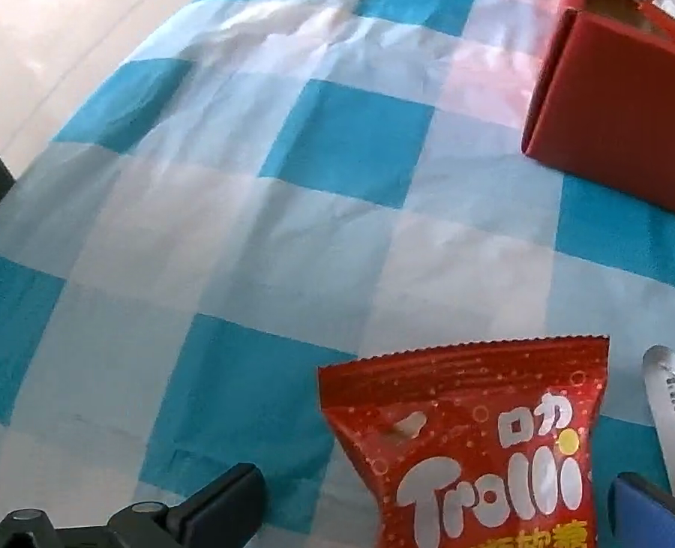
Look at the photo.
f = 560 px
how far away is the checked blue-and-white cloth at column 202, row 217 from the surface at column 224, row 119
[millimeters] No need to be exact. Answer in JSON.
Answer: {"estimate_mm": 48}
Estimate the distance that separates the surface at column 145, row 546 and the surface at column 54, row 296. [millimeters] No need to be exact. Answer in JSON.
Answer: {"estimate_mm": 130}
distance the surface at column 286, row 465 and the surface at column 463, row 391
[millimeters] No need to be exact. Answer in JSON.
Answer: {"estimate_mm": 57}
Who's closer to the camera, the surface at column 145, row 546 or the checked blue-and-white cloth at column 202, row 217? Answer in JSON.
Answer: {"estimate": "surface at column 145, row 546"}
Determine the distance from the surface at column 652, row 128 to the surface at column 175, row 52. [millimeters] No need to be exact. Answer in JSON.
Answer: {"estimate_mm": 207}
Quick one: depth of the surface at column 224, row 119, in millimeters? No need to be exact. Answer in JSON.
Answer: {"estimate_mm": 221}
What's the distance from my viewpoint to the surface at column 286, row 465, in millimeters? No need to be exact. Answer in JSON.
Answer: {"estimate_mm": 156}
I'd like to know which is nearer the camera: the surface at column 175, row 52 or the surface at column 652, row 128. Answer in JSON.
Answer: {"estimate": "surface at column 652, row 128"}
